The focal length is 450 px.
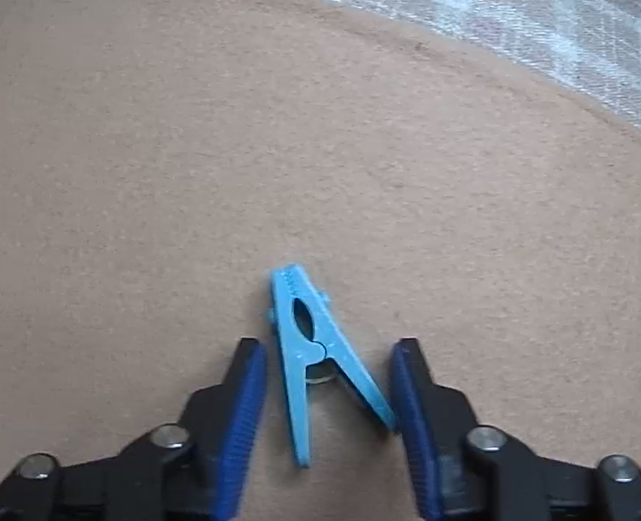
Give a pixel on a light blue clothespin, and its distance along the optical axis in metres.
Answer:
[295, 366], 0.119 metres

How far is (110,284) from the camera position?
5.15 inches

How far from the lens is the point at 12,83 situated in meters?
0.143

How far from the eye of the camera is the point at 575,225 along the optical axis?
135 millimetres

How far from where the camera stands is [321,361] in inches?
4.76

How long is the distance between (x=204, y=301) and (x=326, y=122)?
67 mm

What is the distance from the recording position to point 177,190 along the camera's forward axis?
0.136m

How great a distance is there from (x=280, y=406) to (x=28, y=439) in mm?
89

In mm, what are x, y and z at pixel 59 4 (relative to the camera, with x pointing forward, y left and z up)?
(149, 113, 108)

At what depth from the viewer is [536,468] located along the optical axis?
2.61 inches

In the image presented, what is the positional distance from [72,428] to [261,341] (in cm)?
7.0

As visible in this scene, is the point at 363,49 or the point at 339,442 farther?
the point at 363,49

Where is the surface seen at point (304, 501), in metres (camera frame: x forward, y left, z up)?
(0.121, 0.005, -0.071)

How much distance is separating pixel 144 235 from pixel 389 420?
3.57 inches

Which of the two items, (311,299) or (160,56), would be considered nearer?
(311,299)

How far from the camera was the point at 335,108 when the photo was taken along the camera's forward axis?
0.141 metres

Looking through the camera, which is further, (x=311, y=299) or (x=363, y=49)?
(x=363, y=49)

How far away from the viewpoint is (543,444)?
12.4 cm
